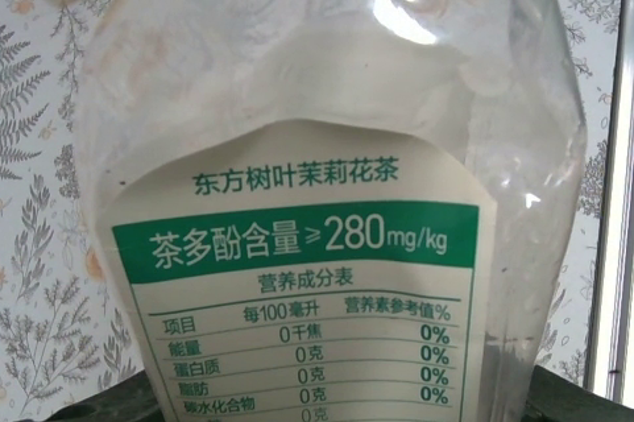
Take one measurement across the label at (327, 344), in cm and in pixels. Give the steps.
Physical size: about 4.1 cm
Edge pixels: (146, 344), (483, 344)
Apparent size = 483 - 146 = 337 px
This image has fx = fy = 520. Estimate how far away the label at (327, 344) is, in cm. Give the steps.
Depth = focal length * physical size / apparent size = 520 * 4.1 / 337 = 6.3 cm
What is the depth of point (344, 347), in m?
0.064
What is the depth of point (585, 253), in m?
0.348
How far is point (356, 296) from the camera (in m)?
0.060
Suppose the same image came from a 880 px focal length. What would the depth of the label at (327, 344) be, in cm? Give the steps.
Depth = focal length * physical size / apparent size = 880 * 4.1 / 337 = 10.7 cm
